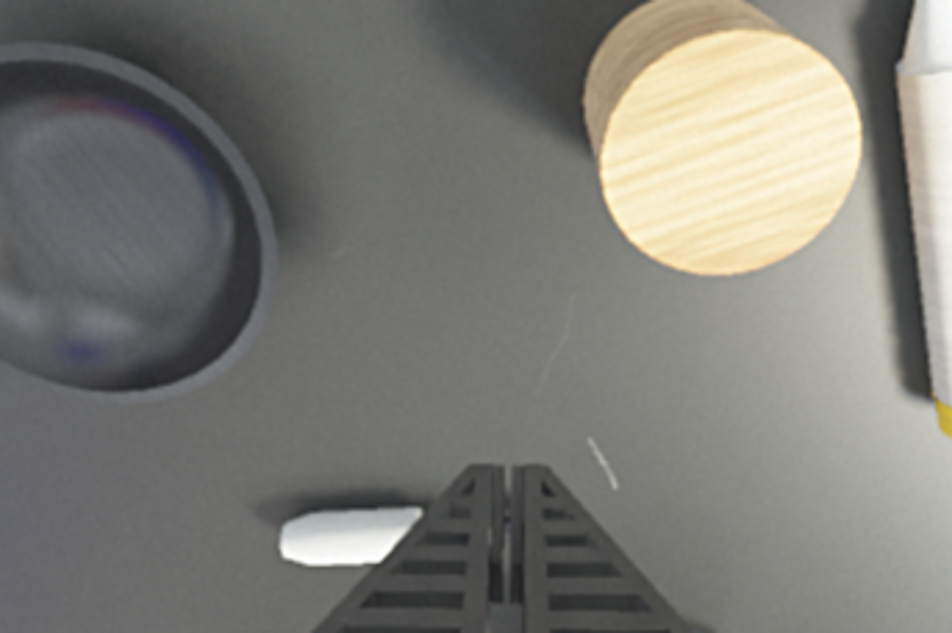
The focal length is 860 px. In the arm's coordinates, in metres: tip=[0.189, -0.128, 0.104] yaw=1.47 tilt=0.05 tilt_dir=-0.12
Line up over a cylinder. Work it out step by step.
Cylinder: at (717, 134)
Spot straight below the gripper: (510, 335)
Gap right in the picture ≈ 0.033 m
Gap up in the picture ≈ 0.062 m
Picture right, in the arm's axes = (cos(yaw), sin(yaw)) = (cos(1.47), sin(1.47)) = (0.101, 0.995)
Picture up, in the arm's axes = (-sin(yaw), cos(yaw)) = (-0.995, 0.101)
Move = gap right × picture right + gap up × picture up = 0.033 × (0.101, 0.995) + 0.062 × (-0.995, 0.101) = (-0.058, 0.039) m
Target = tip + move = (0.189, -0.128) + (-0.058, 0.039) = (0.131, -0.089) m
Length of the move = √((-0.058)² + 0.039²) = 0.070 m
Lined up already (within 0.02 m)? 0.070 ≥ 0.02, so no
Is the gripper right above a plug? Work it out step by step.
Plug: at (351, 534)
Spot straight below the gripper: (510, 335)
Gap right in the picture ≈ -0.040 m
Gap up in the picture ≈ -0.053 m
Picture right, in the arm's axes = (cos(yaw), sin(yaw)) = (cos(1.47), sin(1.47)) = (0.101, 0.995)
Picture up, in the arm's axes = (-sin(yaw), cos(yaw)) = (-0.995, 0.101)
Move = gap right × picture right + gap up × picture up = -0.040 × (0.101, 0.995) + (-0.053) × (-0.995, 0.101) = (0.049, -0.045) m
Target = tip + move = (0.189, -0.128) + (0.049, -0.045) = (0.238, -0.173) m
Length of the move = √(0.049² + (-0.045)²) = 0.067 m
Lined up (within 0.02 m)? 0.067 ≥ 0.02, so no
